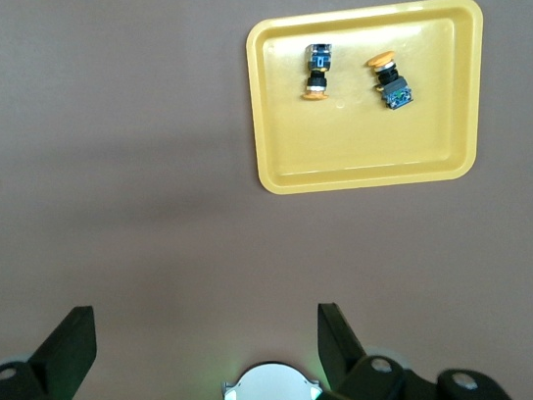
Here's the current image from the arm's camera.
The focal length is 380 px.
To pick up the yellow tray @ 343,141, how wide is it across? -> 33 cm
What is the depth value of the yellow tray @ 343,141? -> 60 cm
